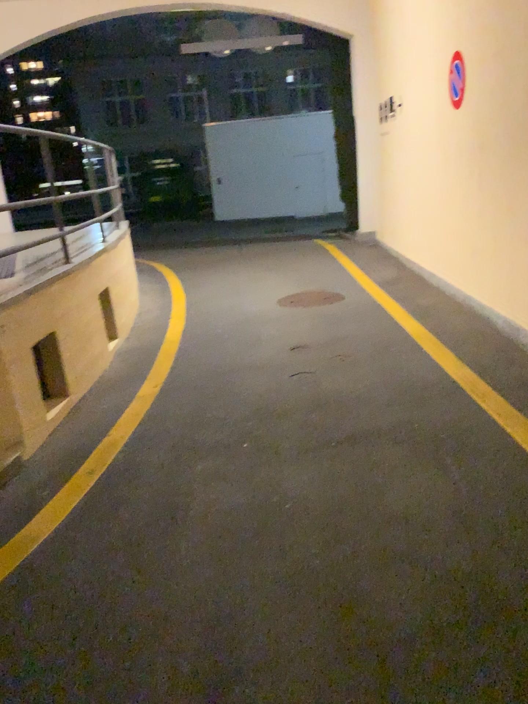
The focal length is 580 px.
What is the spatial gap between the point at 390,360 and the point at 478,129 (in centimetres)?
216

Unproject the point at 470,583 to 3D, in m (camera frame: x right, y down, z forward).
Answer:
(0.72, 0.82, 2.02)

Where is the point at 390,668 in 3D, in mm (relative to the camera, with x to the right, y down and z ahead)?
(377, 956, 1723)

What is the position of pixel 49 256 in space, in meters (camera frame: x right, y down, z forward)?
(-1.51, -0.63, 4.12)

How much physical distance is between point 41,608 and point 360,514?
128cm

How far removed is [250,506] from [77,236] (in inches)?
107

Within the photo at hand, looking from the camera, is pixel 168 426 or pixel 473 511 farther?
pixel 168 426

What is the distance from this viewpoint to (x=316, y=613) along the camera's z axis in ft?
6.41

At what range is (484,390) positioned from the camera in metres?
3.62

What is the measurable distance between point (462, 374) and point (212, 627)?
258 centimetres

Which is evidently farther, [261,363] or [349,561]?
[261,363]

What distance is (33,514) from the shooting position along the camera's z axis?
273 cm

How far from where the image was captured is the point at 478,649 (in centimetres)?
175

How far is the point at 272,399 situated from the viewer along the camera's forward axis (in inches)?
150

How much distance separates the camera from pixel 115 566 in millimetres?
2309

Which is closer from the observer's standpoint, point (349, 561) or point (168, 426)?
point (349, 561)

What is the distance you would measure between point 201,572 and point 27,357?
1.72 meters

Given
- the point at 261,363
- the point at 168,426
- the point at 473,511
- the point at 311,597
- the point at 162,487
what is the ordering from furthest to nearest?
the point at 261,363 → the point at 168,426 → the point at 162,487 → the point at 473,511 → the point at 311,597

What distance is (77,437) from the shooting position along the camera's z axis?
352 centimetres

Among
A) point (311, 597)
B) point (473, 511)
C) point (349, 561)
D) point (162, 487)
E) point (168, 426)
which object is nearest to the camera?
point (311, 597)

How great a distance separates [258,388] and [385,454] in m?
1.27

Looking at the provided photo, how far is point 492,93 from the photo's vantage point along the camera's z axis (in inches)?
179

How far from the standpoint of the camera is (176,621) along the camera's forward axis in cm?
199
